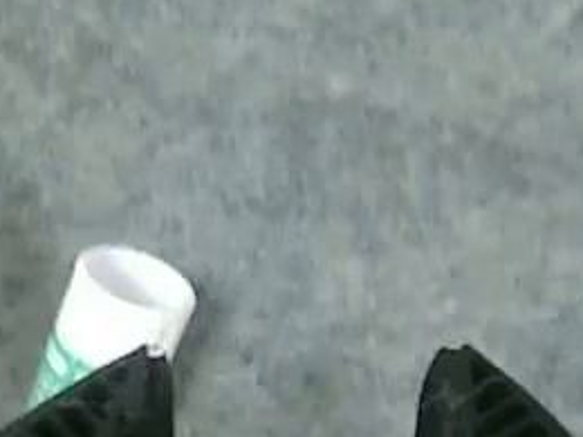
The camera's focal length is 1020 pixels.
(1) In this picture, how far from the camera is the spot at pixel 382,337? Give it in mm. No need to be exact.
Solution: 172 millimeters.
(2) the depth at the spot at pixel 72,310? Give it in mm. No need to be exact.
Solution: 159 millimeters.
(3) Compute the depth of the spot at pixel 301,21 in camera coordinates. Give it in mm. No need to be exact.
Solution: 151 millimeters.
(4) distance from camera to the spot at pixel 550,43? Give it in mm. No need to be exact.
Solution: 152 millimeters.
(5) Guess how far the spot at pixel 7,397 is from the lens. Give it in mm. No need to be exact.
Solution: 178 millimeters.
